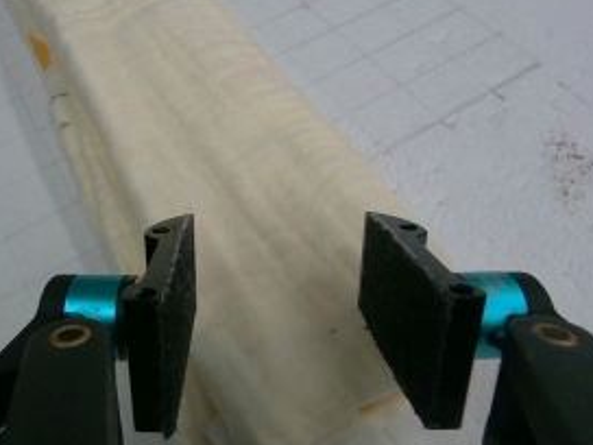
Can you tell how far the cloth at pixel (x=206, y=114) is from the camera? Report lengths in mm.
Depth: 157 mm.
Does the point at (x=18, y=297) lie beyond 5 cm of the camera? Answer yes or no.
Yes.
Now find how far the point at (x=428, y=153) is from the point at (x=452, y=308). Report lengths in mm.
About 100 mm, straight-line.
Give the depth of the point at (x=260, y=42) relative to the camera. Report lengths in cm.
About 18.8 cm.
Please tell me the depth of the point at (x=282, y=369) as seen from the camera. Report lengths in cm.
I'd say 9.7 cm.
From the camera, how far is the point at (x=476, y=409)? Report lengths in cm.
Looks like 11.3 cm.
